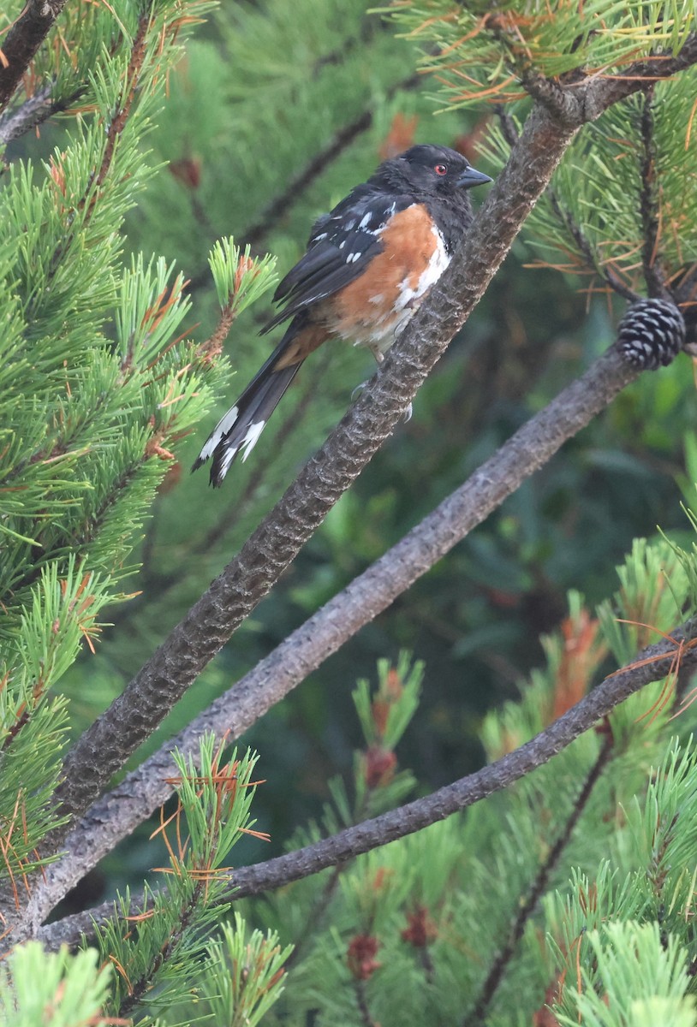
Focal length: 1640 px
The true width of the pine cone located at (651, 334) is 3 cm.
